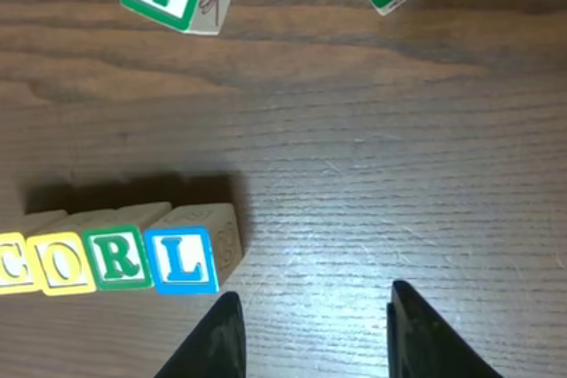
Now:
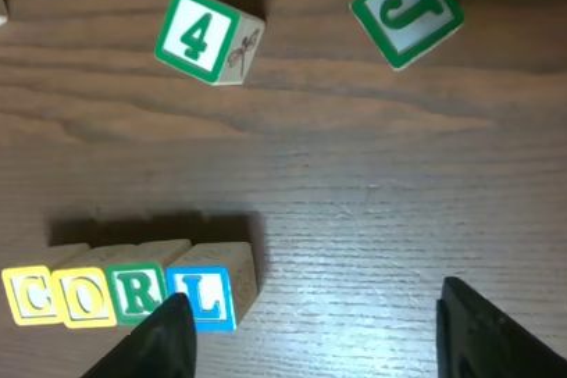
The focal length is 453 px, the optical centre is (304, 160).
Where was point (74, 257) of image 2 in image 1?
[50, 224]
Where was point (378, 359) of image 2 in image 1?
[368, 319]
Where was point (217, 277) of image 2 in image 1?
[197, 238]
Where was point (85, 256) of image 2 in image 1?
[62, 222]
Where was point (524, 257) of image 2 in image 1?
[516, 210]
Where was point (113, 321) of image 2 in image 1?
[92, 287]
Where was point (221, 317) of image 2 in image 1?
[203, 279]
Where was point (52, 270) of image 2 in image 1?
[26, 236]
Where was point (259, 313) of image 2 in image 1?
[244, 275]
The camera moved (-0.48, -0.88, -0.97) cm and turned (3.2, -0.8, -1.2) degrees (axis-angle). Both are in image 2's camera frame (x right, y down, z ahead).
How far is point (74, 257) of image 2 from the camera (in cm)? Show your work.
Same point in image 1: (50, 224)
Lens distortion: small
Without the rotation = (50, 224) rotated by (-3.2, 0.8, 1.2) degrees = (54, 244)
Parallax in x = 54 - 74 = -20 px
Pixels from centre = 54 - 304 = -250 px
Depth = (focal length × move right - pixels from centre × move ahead) / parallax = (453 × (-0.48) - (-250) × (-0.97)) / (-20) = (-217.44 - 242.5) / (-20) = -459.94 / (-20) = 23.0 cm
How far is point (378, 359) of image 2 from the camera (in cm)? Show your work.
Same point in image 1: (368, 319)
Lens distortion: small
Without the rotation = (368, 319) rotated by (-3.2, 0.8, 1.2) degrees = (372, 350)
Parallax in y = 350 - 359 = -9 px, too small to triangulate
Depth ≈ 21.4 cm
